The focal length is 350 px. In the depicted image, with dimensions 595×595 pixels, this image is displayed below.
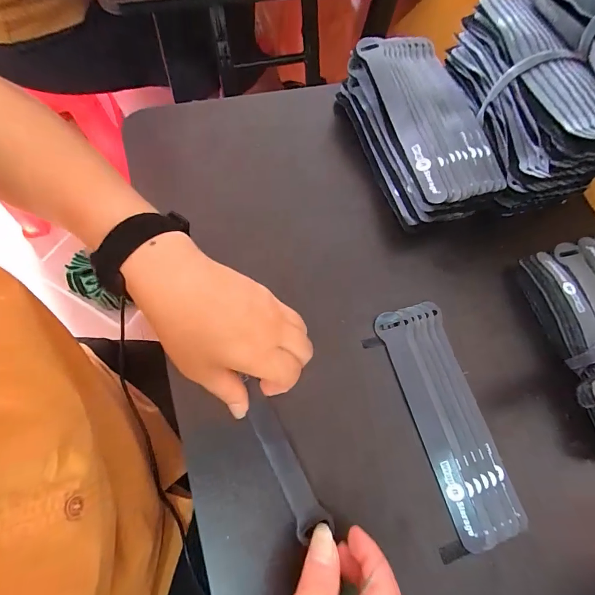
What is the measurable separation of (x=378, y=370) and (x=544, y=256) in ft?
0.659

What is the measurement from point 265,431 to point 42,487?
157 millimetres

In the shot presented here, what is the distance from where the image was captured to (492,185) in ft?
1.113

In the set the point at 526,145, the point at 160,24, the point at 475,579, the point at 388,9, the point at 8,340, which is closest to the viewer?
the point at 8,340

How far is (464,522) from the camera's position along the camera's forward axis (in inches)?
11.33

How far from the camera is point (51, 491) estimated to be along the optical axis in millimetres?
213

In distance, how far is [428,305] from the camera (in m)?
0.345

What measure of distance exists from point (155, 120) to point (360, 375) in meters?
0.345

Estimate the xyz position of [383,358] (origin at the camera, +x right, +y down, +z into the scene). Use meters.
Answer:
(0.080, 0.057, 0.331)

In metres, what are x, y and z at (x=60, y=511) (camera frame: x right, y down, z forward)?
(-0.142, 0.128, 0.213)

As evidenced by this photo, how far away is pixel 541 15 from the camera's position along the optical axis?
0.331 meters

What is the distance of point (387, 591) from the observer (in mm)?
211

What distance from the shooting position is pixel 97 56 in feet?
2.041

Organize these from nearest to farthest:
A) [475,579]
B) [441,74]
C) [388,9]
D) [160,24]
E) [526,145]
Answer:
1. [475,579]
2. [526,145]
3. [441,74]
4. [160,24]
5. [388,9]

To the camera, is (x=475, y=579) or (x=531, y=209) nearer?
(x=475, y=579)

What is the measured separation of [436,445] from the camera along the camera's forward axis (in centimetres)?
30.4

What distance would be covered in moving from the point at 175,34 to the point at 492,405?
2.156 feet

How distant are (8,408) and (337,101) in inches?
16.92

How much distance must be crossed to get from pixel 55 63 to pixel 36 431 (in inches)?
28.69

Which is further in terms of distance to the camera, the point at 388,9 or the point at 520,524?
the point at 388,9

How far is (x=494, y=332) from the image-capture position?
1.222ft

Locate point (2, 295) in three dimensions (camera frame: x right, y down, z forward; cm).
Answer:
(-19.8, -0.1, 23.8)

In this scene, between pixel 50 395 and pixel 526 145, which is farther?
pixel 526 145
